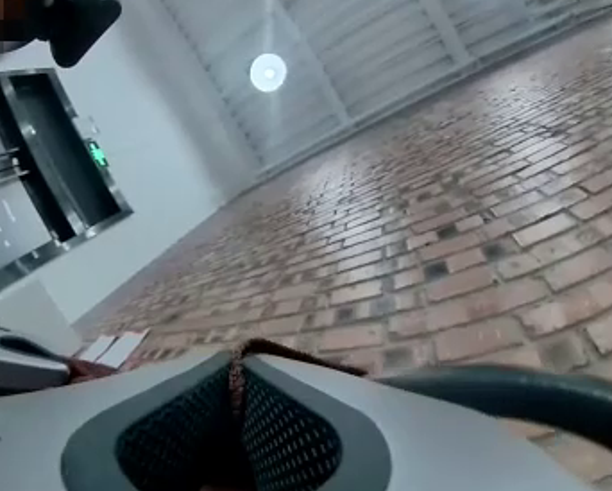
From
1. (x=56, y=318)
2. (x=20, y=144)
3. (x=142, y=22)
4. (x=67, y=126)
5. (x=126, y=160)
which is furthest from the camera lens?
(x=142, y=22)

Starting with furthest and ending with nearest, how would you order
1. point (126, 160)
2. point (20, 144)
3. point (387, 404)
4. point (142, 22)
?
point (142, 22) → point (126, 160) → point (20, 144) → point (387, 404)

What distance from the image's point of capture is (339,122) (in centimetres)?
387.1

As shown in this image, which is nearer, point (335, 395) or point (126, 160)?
point (335, 395)

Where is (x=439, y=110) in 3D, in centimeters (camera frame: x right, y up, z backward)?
(104.7, 97.7, -186.7)

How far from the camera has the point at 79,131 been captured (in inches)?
75.32

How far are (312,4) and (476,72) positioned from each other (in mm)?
2497

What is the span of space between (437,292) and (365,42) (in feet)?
13.801

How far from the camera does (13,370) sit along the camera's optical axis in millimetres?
148

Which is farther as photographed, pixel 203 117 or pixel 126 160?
pixel 203 117

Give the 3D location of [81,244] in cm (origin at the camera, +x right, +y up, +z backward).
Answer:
(-195.9, -4.0, -186.3)

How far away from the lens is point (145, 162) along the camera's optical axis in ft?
8.842

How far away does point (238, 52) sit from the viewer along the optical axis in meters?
3.579

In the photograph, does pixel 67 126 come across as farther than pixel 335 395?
Yes

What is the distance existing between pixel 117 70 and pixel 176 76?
1.165 m

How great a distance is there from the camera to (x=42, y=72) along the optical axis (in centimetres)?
156.4

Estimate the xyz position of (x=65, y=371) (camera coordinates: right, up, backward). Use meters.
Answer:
(-0.226, -0.135, -0.189)

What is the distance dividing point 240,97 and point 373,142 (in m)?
2.916

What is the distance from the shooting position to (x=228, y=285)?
924mm

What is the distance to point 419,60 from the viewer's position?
3.323 m

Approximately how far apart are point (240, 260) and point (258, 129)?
142.94 inches

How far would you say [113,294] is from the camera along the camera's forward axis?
72.69 inches

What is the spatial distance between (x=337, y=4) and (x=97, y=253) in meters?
4.517
